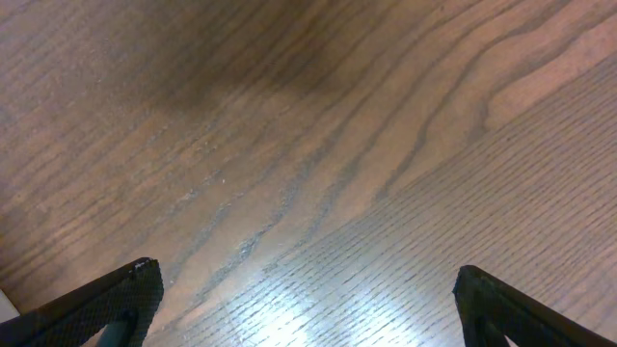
For this image, determine the depth of pixel column 244, row 174. [cm] -> Maybe 18.4 centimetres.
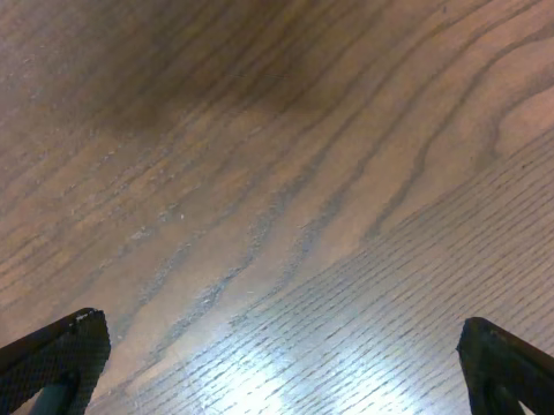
For this image, determine the depth of pixel column 156, row 266. [cm] -> Maybe 18.7 centimetres.
